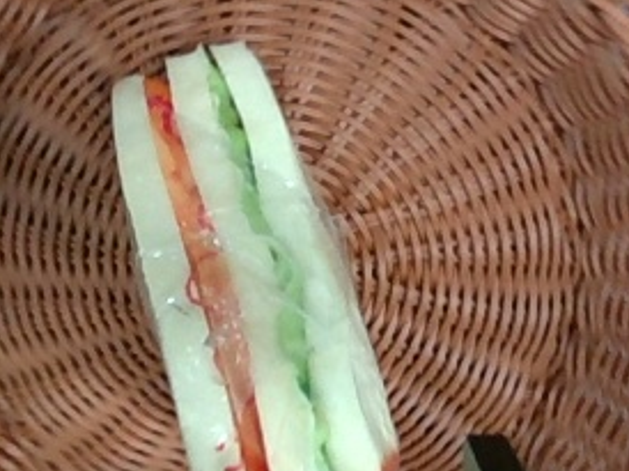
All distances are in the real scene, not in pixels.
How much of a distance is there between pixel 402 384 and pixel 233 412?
0.372ft

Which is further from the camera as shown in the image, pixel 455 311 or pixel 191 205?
pixel 455 311

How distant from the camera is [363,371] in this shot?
8.83 inches

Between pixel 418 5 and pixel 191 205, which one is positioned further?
pixel 418 5

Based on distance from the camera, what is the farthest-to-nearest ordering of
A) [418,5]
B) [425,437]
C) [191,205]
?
1. [425,437]
2. [418,5]
3. [191,205]

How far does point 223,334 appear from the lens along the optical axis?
22.1cm

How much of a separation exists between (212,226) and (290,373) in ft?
0.152

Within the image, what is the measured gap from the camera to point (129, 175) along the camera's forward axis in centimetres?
25.3

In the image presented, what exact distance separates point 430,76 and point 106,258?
12.5cm

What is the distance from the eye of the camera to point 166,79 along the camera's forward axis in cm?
27.2

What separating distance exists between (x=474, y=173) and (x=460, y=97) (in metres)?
0.026

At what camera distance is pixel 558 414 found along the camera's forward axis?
0.314 meters

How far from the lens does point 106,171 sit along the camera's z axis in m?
0.300

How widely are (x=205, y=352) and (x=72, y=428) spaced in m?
0.125

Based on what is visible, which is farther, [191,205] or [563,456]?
[563,456]

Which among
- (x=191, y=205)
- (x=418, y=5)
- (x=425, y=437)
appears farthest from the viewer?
(x=425, y=437)

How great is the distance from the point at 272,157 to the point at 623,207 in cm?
11.9

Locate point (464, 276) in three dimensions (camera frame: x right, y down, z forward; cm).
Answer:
(5.1, 1.4, 30.4)

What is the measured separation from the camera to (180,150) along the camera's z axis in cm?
25.3

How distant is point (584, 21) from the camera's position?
0.848 ft

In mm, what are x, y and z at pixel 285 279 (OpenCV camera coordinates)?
(-7, 11, 227)

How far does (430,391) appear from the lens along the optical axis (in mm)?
317

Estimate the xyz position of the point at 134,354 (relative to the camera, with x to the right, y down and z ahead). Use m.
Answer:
(-0.062, 0.041, 0.316)
